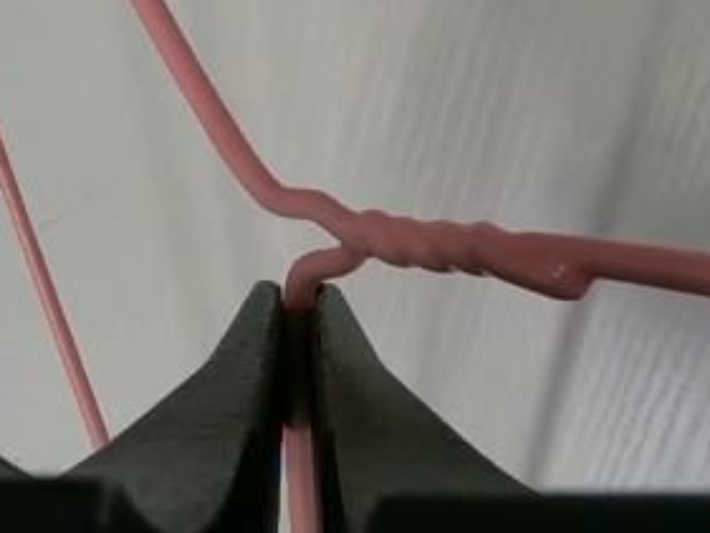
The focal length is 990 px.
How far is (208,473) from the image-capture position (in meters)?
0.080

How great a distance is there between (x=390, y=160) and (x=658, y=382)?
0.081 meters

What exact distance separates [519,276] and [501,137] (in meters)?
0.033

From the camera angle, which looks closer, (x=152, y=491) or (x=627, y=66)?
(x=152, y=491)

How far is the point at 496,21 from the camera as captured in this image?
22.8cm

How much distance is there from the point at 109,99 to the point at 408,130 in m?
0.099

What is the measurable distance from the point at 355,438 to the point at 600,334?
0.492ft

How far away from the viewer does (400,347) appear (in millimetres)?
255

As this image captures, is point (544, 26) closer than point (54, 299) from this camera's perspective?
Yes

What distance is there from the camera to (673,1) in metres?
0.209

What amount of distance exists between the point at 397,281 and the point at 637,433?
67mm

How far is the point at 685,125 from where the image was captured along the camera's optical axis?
212mm

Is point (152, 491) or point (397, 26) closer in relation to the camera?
point (152, 491)

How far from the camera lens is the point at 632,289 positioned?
223mm

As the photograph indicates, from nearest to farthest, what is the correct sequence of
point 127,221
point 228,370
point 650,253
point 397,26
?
1. point 228,370
2. point 650,253
3. point 397,26
4. point 127,221

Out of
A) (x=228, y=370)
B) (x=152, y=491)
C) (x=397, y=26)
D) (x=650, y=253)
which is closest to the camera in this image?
(x=152, y=491)

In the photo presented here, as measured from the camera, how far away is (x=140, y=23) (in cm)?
27.9

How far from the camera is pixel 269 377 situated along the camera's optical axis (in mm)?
106

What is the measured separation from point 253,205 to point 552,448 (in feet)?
0.327

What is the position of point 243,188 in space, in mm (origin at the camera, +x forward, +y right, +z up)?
(270, -31, 22)

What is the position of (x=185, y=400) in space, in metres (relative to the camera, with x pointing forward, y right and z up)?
(0.099, -0.017, -0.013)

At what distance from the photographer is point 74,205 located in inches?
11.93

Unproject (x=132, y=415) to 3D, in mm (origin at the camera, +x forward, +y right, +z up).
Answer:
(304, -68, -45)
